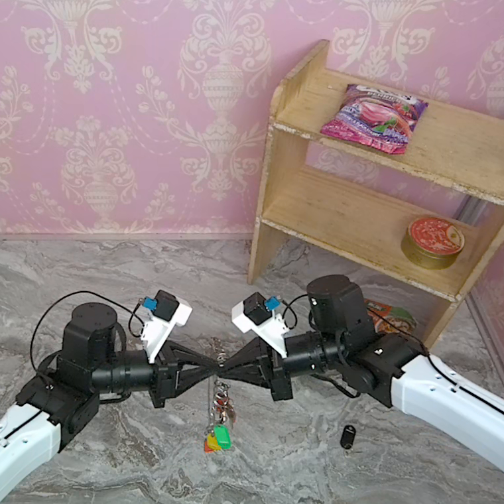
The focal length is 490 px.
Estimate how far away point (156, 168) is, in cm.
111.6
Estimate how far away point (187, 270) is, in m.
1.17
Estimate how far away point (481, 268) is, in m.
0.78
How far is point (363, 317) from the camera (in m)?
0.63
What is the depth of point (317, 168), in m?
1.11
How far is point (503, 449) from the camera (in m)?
0.48
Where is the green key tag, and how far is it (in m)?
(223, 439), 0.729 m
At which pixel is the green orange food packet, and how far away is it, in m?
(390, 319), 1.054 m
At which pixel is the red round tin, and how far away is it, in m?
(428, 243), 0.876 m
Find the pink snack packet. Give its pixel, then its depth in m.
(383, 121), 0.759 m
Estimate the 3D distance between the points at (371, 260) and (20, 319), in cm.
73.5
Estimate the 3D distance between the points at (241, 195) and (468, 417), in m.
0.77
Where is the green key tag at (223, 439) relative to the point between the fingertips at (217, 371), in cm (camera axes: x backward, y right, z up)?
-0.4, 0.8, -10.2
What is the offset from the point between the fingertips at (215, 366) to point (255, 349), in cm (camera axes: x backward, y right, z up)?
3.4, 5.4, 3.0
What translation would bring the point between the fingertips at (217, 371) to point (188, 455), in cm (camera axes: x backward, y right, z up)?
-16.0, -4.4, -18.1
